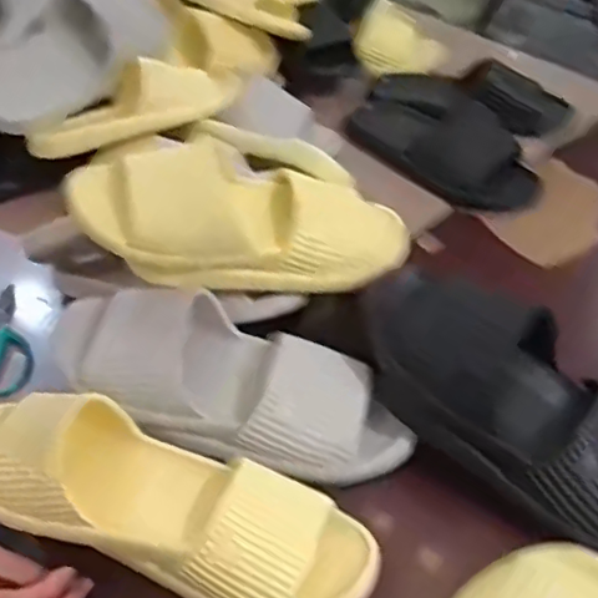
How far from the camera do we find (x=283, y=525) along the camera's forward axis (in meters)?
0.474

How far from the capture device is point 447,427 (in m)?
0.569

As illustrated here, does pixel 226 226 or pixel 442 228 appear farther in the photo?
pixel 442 228

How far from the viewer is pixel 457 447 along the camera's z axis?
56.3cm

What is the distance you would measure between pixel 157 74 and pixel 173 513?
0.553 metres

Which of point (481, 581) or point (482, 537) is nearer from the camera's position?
point (481, 581)

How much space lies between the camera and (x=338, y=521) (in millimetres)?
486

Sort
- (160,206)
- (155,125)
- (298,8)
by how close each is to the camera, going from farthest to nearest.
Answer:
(298,8)
(155,125)
(160,206)

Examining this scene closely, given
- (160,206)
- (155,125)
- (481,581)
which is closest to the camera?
(481,581)

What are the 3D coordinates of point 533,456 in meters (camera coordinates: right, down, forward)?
(0.186, 0.125, 0.542)

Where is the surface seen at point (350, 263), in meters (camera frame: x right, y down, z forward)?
(0.046, -0.030, 0.621)

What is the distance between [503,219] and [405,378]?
0.346m

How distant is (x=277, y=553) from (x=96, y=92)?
24.21 inches

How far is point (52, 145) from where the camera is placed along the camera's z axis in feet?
2.702

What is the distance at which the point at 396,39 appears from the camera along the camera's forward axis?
1112 millimetres

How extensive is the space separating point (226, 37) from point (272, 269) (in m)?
0.472

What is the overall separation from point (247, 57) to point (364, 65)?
169 millimetres

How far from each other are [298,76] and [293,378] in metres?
0.590

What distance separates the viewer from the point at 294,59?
1010 millimetres

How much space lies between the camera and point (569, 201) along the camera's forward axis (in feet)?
2.761

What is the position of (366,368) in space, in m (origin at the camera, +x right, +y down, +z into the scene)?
(0.058, 0.060, 0.592)

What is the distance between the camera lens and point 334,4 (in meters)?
1.104

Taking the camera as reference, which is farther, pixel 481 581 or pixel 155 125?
pixel 155 125
